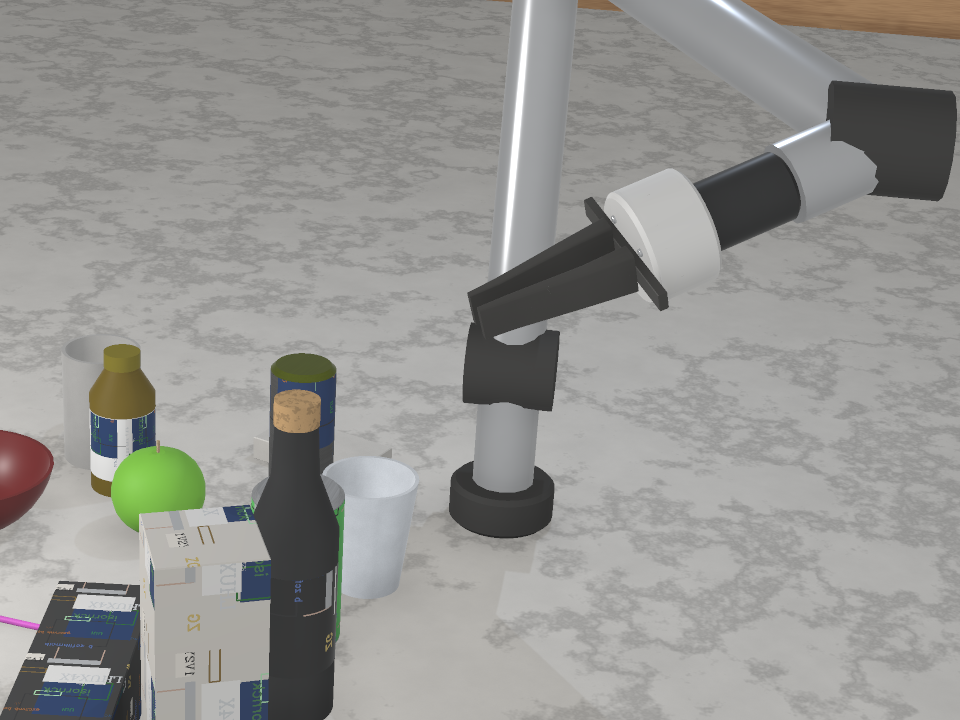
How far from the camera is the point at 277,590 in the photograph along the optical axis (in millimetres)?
1162

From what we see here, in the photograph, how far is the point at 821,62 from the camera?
1.118 metres

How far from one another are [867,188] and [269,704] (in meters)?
0.518

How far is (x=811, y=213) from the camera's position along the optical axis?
1.062m

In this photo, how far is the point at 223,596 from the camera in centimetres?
105.3

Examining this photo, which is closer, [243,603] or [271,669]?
[243,603]

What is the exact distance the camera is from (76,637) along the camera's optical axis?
3.847 feet

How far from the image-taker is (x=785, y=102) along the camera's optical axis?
3.692ft

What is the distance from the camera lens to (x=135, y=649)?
116.6 centimetres

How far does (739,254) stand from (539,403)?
0.801m

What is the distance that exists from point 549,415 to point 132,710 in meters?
0.632

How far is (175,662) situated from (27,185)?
130.3cm

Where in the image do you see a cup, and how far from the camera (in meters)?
(374, 522), 1.331 meters

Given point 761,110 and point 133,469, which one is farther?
point 761,110

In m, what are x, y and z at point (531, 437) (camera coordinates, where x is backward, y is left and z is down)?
(-1.459, -0.042, 0.063)

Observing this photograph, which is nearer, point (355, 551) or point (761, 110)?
point (355, 551)

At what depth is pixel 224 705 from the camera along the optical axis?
1083 mm

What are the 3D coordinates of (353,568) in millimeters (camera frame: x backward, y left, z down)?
(-1353, 96, 158)
